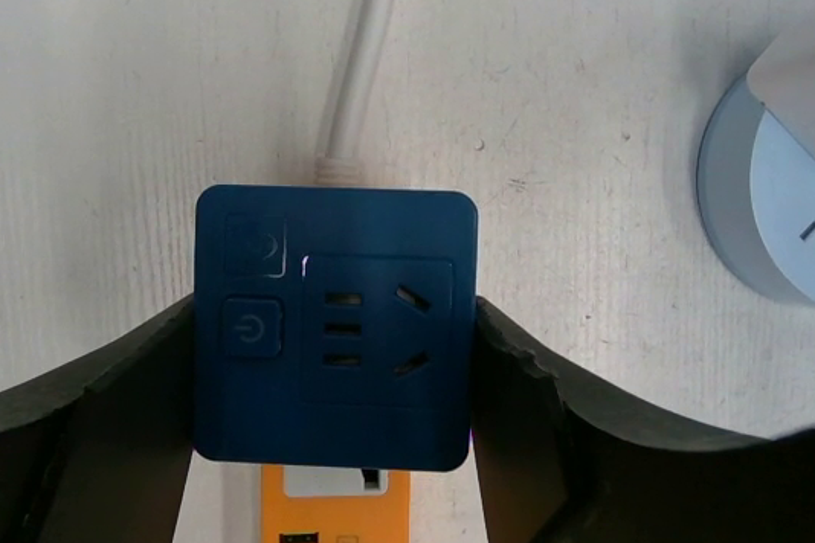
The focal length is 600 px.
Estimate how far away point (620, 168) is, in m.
0.224
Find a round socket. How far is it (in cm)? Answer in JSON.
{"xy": [774, 226], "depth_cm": 19.9}
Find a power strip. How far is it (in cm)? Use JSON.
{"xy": [331, 542], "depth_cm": 19.4}
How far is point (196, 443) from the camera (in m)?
0.124
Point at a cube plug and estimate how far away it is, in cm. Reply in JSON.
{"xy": [331, 325], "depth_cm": 12.3}
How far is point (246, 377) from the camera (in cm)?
12.3
